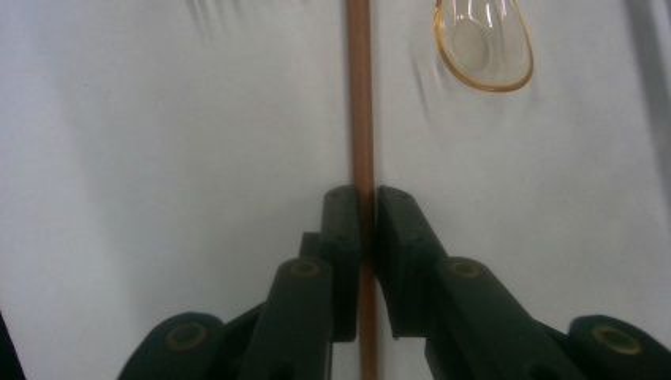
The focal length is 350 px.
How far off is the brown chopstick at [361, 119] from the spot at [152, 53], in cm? 6.9 cm
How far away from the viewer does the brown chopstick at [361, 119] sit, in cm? 10.7 cm
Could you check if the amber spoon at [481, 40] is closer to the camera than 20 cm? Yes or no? yes
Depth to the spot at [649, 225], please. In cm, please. 10.9 cm
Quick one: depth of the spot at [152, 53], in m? 0.107 m
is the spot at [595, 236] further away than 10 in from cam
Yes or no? no
